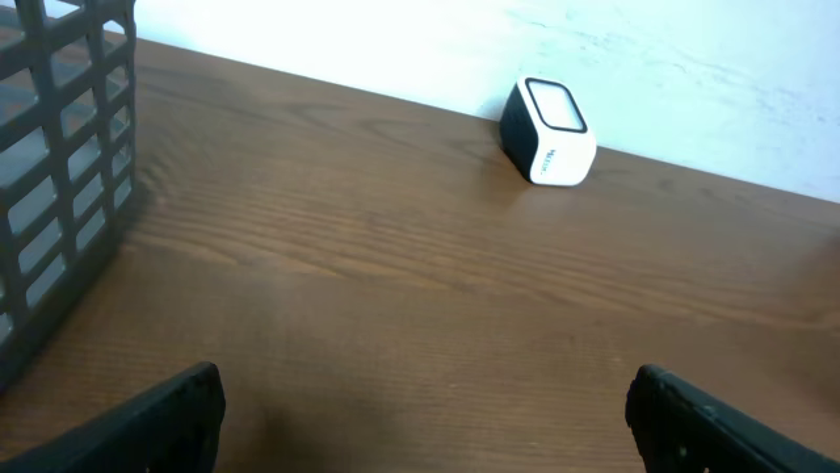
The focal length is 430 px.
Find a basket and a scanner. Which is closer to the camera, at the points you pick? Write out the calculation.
Basket: at (66, 197), depth ≈ 18.7 cm
Scanner: at (551, 132), depth ≈ 47.1 cm
Comparison: 18.7 < 47.1
Answer: basket
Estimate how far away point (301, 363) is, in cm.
25.1
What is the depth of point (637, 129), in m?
0.64
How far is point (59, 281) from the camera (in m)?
0.21
